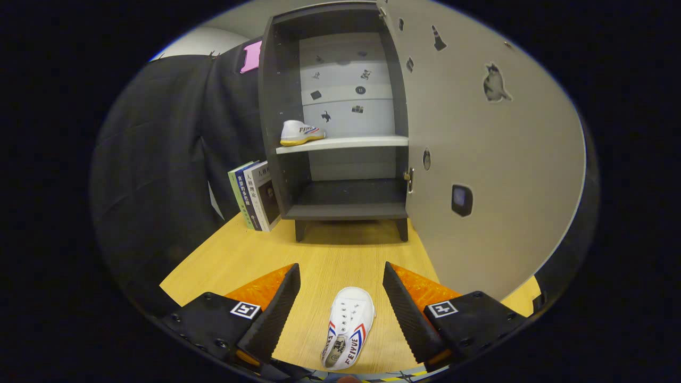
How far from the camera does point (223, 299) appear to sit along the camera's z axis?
0.062 metres

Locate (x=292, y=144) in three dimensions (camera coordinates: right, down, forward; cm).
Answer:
(-12.5, -14.7, 38.6)

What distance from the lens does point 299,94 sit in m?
0.526

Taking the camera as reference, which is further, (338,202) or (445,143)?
(338,202)

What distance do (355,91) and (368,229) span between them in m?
0.562

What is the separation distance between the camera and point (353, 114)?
22.79 inches

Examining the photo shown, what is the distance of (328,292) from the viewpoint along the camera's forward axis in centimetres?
31.4

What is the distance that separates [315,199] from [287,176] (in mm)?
112

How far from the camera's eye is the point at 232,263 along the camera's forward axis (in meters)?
0.393

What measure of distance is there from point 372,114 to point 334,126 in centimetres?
15.1

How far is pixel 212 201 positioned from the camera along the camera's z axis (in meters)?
0.812

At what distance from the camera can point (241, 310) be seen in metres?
0.058

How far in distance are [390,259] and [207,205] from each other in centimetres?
95.4

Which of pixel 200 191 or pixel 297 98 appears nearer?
pixel 297 98

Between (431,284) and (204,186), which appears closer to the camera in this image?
(431,284)

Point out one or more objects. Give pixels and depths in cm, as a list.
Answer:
- dark shoe cabinet [340, 133]: 61.5 cm
- small white shoe [348, 325]: 20.5 cm
- wooden table [330, 255]: 41.8 cm

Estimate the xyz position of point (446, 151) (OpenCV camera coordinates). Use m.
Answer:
(0.150, -0.079, 0.219)

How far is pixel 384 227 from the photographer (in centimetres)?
51.0
